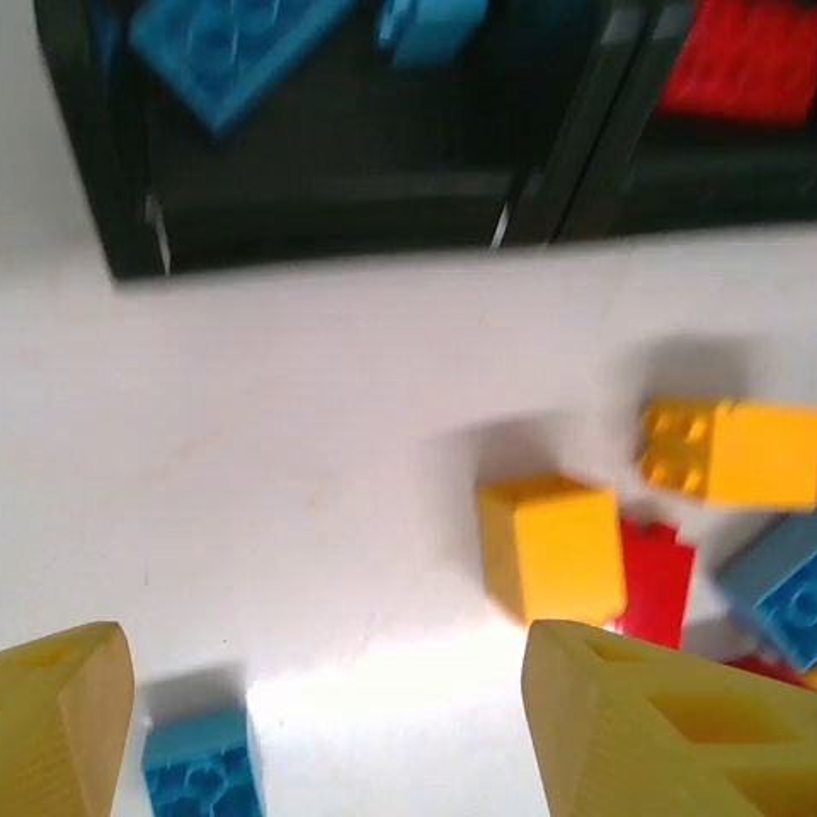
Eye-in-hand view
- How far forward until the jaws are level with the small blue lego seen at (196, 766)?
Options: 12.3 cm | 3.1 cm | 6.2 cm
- 6.2 cm
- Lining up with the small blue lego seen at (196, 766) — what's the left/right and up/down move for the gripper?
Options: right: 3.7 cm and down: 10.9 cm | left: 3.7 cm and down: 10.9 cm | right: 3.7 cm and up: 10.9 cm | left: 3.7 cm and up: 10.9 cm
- left: 3.7 cm and down: 10.9 cm
